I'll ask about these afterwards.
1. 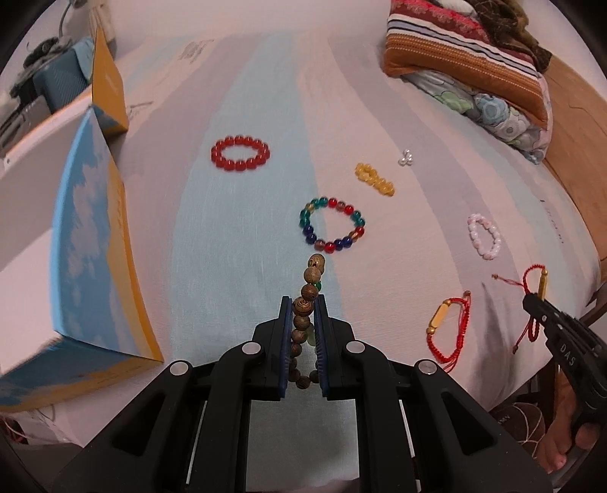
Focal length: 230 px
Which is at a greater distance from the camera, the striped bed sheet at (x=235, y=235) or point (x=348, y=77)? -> point (x=348, y=77)
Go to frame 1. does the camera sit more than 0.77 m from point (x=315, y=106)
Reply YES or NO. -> NO
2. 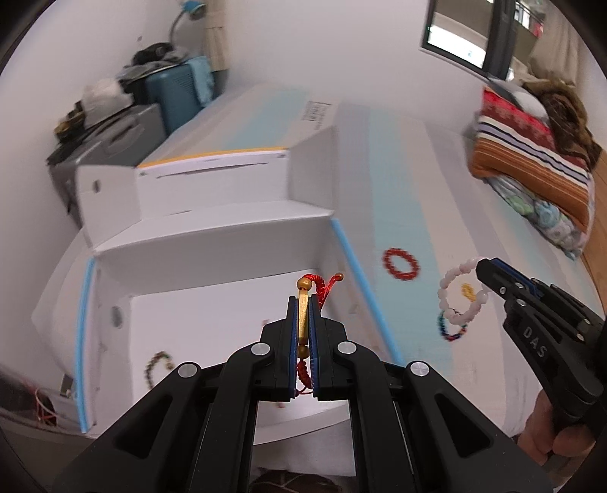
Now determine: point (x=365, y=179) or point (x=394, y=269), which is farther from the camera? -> point (x=365, y=179)
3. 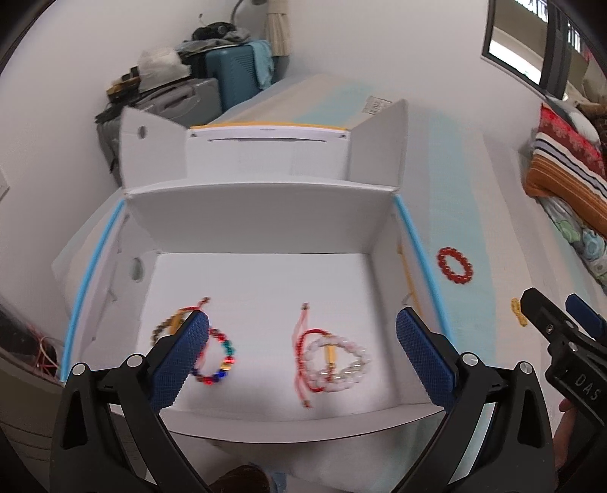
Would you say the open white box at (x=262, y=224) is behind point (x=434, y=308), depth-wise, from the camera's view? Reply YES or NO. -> YES
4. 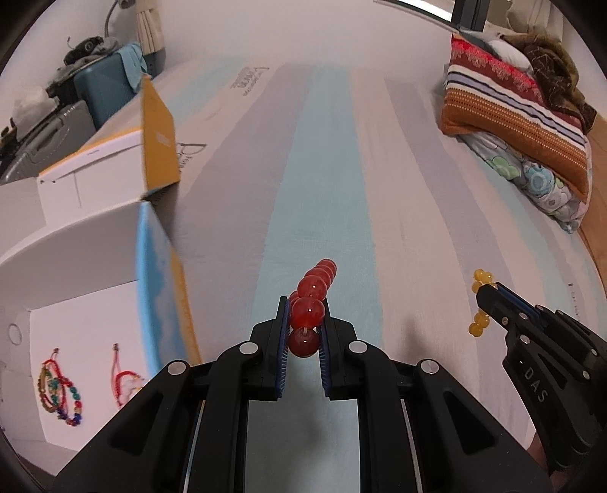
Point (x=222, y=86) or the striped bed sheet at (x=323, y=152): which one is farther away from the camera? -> point (x=222, y=86)
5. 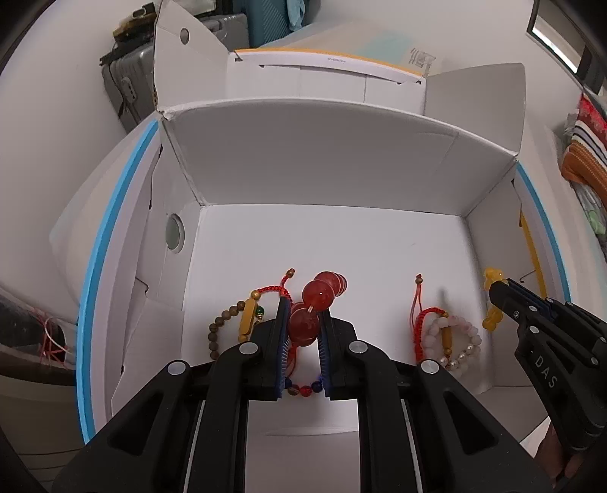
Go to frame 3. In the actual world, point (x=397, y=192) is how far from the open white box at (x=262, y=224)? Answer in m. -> 0.170
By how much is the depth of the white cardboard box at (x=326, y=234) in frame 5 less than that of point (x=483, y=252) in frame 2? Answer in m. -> 0.244
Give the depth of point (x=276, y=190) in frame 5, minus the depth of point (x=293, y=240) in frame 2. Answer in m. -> -0.100
